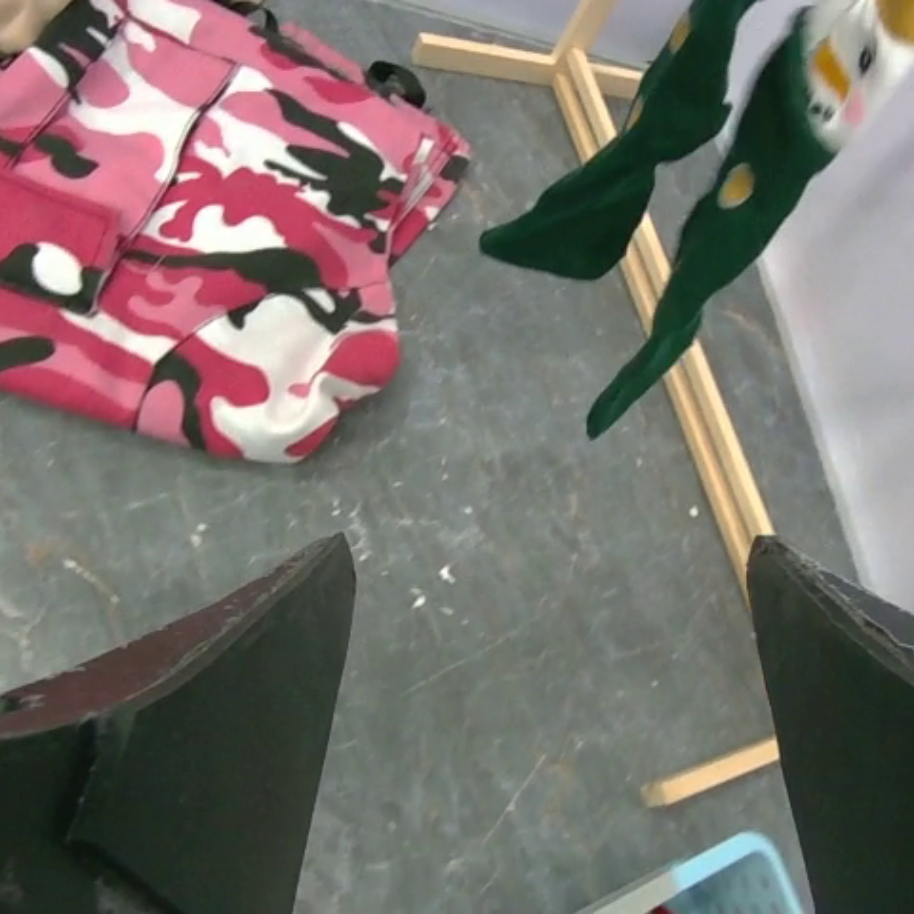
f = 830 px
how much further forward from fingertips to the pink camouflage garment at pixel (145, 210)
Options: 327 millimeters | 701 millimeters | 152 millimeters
327 millimeters
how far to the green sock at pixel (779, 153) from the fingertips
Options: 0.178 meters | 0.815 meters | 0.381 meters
0.178 meters
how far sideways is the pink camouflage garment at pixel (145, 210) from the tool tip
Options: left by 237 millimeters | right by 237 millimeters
left by 237 millimeters
